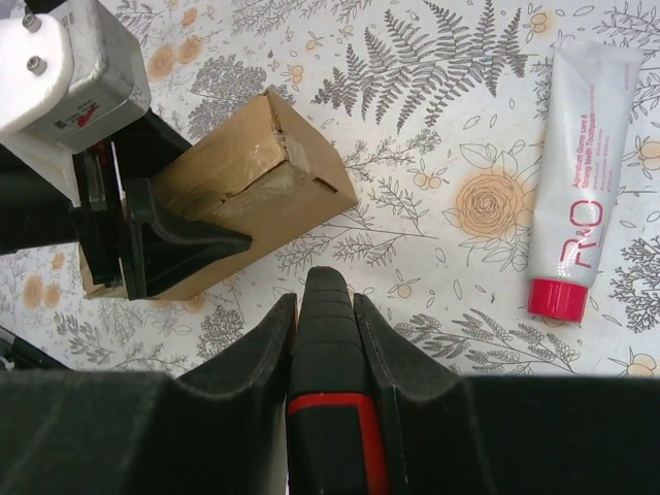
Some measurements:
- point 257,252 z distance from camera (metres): 0.31
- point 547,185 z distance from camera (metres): 0.22
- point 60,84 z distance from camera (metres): 0.13
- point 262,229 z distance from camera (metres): 0.28
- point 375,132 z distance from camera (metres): 0.30
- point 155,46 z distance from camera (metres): 0.43
